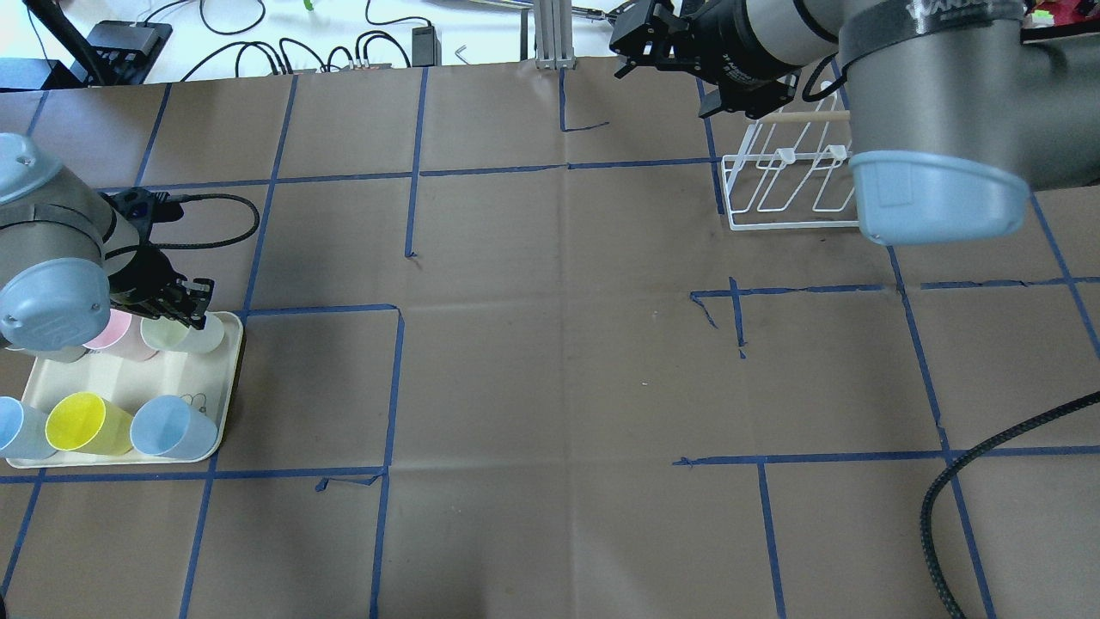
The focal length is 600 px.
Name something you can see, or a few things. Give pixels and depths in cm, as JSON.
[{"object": "black power adapter", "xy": [427, 49], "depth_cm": 119.4}, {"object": "aluminium frame post", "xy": [554, 27], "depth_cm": 99.1}, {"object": "yellow cup", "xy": [78, 421], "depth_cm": 80.0}]
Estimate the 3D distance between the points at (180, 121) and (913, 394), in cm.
126.8
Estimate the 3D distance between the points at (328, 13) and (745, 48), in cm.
116.8
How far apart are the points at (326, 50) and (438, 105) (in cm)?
35.3
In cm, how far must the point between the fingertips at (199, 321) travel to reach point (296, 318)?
12.8
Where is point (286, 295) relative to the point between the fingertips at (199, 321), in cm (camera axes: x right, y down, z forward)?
7.6, -3.8, 9.5
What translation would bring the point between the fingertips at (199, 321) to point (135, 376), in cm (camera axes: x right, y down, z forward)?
-12.4, 8.1, 5.3
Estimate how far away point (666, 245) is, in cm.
91.2
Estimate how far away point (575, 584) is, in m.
0.726
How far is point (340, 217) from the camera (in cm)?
96.8
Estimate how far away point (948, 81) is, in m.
0.277
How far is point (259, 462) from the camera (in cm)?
80.7
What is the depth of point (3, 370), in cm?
89.4
